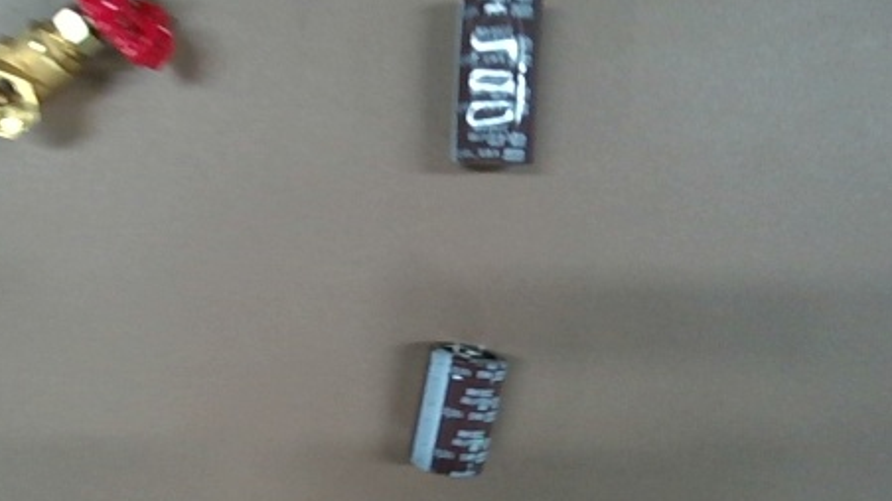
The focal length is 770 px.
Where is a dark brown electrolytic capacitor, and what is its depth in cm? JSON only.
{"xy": [494, 133], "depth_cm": 26.8}
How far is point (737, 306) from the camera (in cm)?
30.2
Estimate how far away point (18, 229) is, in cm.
30.9
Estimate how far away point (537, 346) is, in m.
0.31
